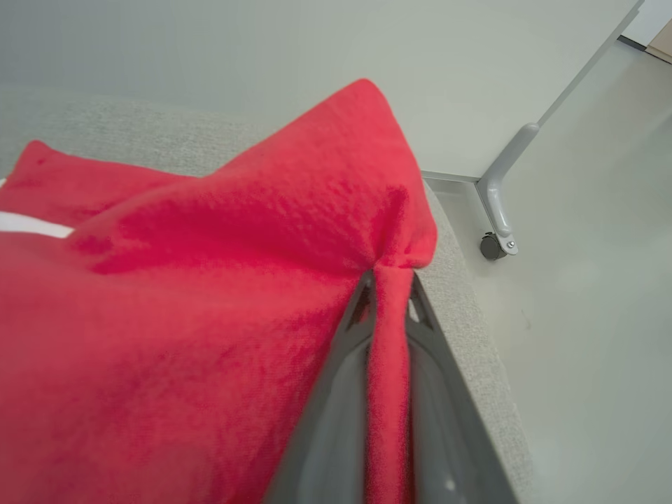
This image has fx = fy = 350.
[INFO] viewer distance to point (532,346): 66.2 cm
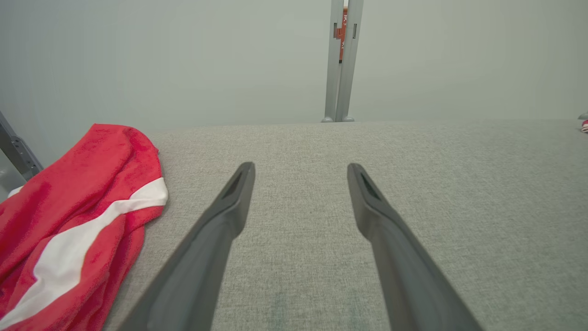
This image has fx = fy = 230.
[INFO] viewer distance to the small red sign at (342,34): 58.9 cm
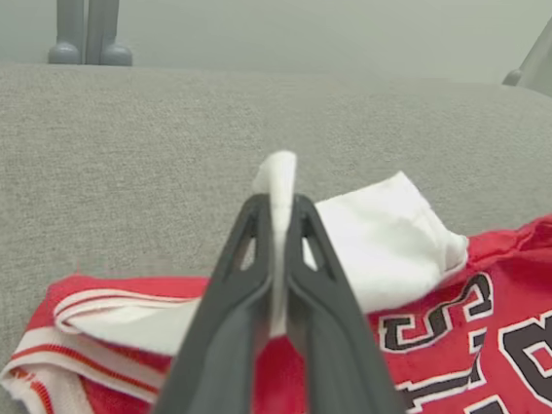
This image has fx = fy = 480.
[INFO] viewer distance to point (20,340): 17.2 cm
